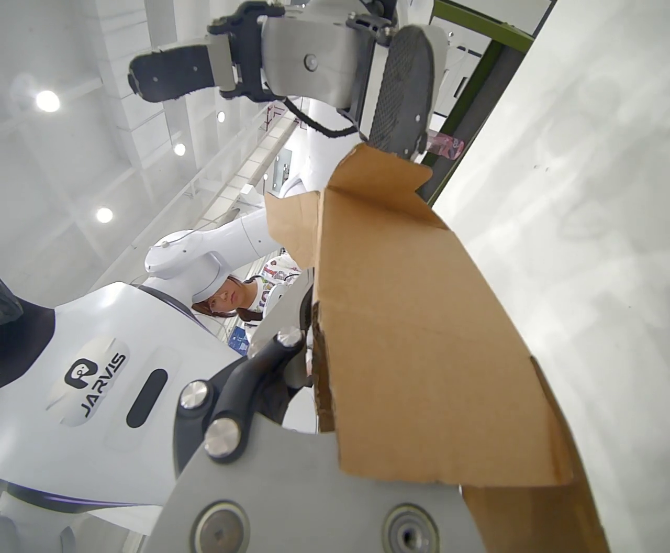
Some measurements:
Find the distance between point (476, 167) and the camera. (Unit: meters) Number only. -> 0.420
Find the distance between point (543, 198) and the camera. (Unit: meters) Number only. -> 0.270
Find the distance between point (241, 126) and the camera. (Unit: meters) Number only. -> 5.850
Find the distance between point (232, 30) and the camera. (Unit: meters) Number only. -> 0.120
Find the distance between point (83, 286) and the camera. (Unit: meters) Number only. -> 3.753
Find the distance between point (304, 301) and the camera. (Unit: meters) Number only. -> 0.099
